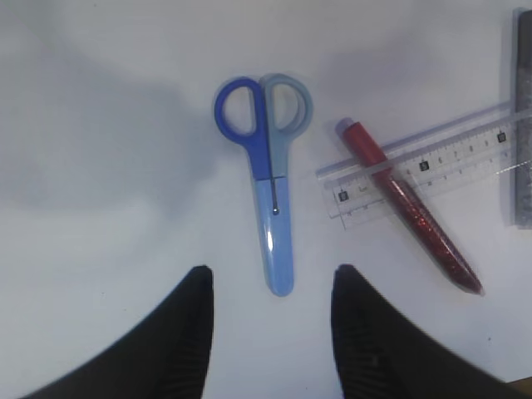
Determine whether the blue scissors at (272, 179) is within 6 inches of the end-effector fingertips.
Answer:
Yep.
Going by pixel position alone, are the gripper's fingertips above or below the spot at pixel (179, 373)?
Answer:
Above.
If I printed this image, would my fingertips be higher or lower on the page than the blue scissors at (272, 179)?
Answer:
Lower.
